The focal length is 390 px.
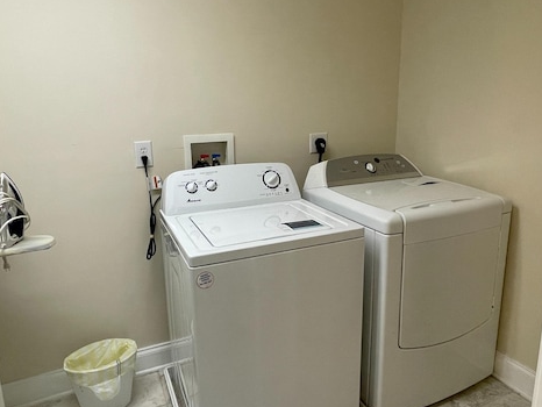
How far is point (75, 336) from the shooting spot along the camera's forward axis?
73.5 inches

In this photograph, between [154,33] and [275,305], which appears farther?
[154,33]

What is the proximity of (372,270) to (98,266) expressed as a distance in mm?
1246

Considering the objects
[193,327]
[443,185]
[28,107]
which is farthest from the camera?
[443,185]

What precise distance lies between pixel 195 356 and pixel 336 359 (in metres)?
0.56

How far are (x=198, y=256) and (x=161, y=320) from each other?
3.20 ft

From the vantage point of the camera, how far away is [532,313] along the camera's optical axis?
174 cm

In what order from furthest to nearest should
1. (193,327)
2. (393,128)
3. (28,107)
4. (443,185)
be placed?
(393,128)
(443,185)
(28,107)
(193,327)

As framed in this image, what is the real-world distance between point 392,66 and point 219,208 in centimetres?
135

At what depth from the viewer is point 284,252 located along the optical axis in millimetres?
1347

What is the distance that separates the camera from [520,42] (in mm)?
1612

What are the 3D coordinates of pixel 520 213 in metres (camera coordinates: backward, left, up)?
(-1.72, -1.10, -0.04)

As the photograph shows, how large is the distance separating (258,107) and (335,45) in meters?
0.56

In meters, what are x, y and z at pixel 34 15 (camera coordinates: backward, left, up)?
(-1.53, 0.94, 0.75)

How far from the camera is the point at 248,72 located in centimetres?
192

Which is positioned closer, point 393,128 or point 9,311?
point 9,311

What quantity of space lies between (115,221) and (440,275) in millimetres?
1447

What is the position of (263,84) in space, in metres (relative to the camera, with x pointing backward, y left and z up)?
(-1.96, 0.04, 0.61)

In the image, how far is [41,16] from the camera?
1544mm

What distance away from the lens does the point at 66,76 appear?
1626 mm

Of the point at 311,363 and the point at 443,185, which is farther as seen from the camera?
the point at 443,185

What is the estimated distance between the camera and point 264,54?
1934 mm

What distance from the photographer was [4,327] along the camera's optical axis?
174 centimetres
